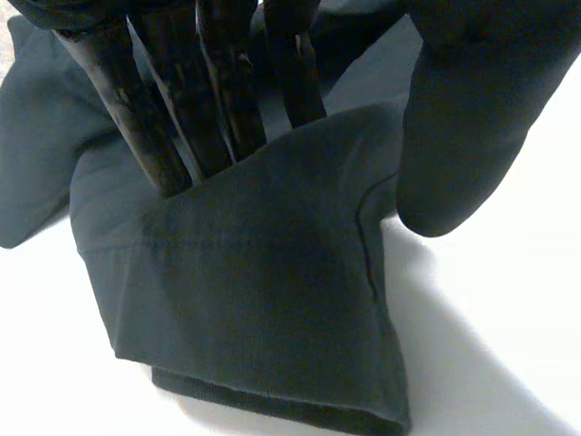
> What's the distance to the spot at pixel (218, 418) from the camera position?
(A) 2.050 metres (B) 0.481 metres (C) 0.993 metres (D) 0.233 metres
D
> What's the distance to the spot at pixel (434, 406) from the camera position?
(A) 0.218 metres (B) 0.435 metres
A
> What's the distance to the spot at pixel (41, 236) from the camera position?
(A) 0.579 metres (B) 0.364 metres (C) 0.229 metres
B
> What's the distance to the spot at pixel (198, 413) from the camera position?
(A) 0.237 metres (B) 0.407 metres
A
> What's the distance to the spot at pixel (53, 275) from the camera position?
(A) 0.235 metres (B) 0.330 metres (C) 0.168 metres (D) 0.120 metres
B
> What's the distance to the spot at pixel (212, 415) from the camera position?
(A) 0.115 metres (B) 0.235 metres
B
